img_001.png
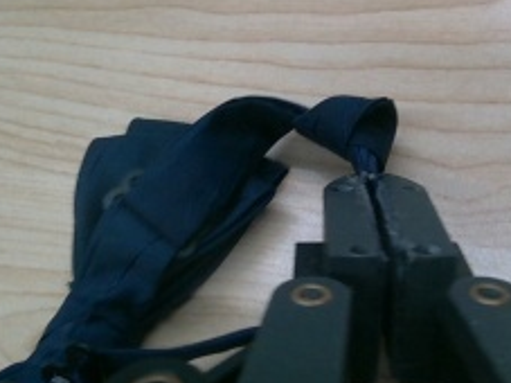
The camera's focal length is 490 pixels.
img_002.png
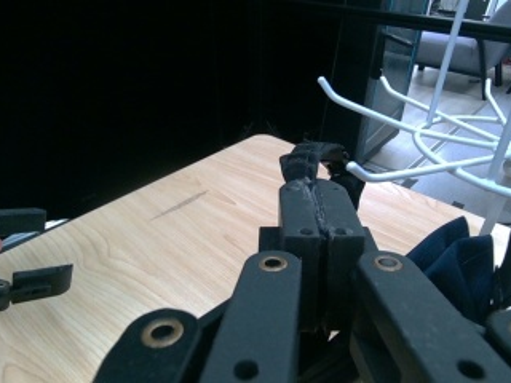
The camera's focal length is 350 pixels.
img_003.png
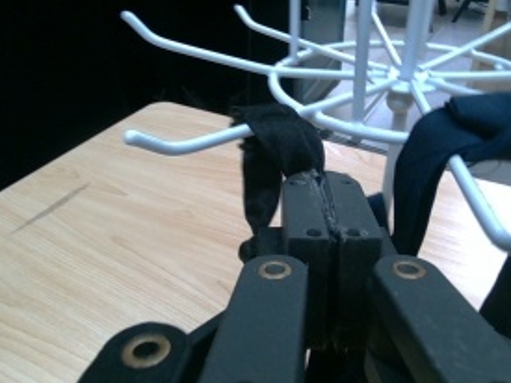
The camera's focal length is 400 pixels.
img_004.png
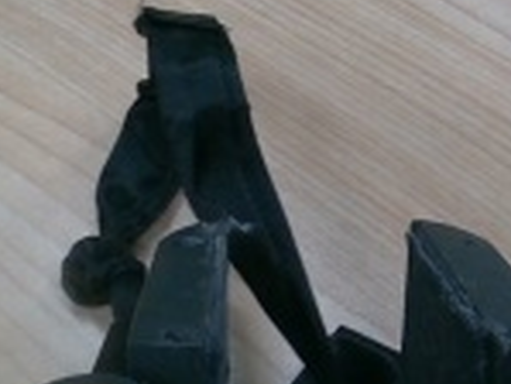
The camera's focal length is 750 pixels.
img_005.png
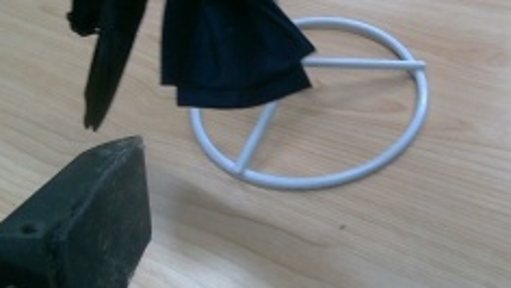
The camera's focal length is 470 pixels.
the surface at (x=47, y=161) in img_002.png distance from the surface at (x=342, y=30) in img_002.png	1026 millimeters.
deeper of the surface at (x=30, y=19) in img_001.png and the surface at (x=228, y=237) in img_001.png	The surface at (x=30, y=19) in img_001.png.
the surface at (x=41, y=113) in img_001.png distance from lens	174 millimeters.
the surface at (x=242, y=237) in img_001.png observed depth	113 millimeters.
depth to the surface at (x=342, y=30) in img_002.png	1203 millimeters.
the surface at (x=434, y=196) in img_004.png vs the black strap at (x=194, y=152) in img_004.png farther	The surface at (x=434, y=196) in img_004.png.
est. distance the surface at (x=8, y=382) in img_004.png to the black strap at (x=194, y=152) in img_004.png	64 millimeters.
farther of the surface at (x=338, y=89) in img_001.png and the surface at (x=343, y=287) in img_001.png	The surface at (x=338, y=89) in img_001.png.
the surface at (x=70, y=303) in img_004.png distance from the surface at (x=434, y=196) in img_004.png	77 millimeters.
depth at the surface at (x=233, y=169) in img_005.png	243 millimeters.
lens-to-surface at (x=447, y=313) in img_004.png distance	84 millimeters.
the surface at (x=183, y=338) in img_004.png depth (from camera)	74 millimeters.
